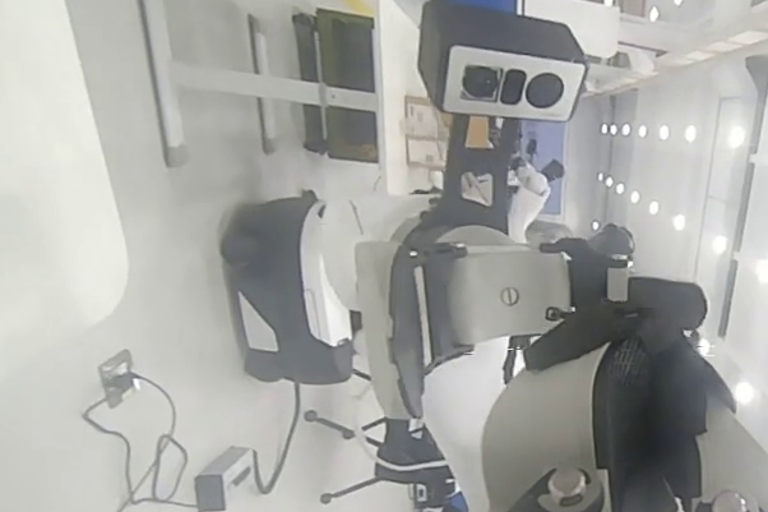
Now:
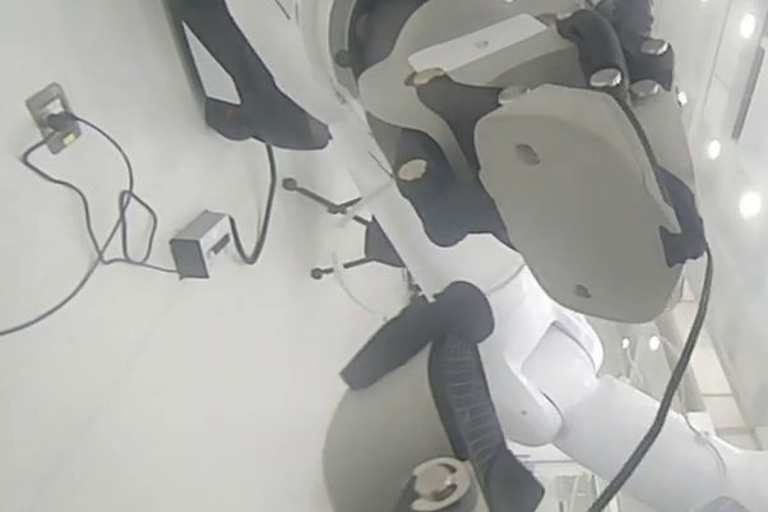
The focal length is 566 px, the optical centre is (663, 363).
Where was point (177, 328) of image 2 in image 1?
out of view
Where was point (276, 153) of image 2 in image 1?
[302, 390]
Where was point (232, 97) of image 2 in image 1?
[271, 346]
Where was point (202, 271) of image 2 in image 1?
[220, 504]
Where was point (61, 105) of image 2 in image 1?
[127, 367]
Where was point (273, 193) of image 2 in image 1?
[295, 426]
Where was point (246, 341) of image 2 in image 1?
out of view
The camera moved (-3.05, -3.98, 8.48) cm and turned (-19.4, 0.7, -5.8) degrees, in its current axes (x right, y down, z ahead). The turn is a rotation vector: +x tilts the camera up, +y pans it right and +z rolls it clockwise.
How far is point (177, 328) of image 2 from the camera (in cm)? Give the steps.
In image 1: out of view, so can't triangulate
Depth ≈ 175.7 cm
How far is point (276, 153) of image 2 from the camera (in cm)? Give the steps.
In image 1: (302, 390)
Lens distortion: small
Without the rotation = (302, 390) rotated by (19.4, -0.7, 5.8) degrees = (281, 153)
Parallax in x = 281 - 276 = 5 px, too small to triangulate
Depth ≈ 244.9 cm
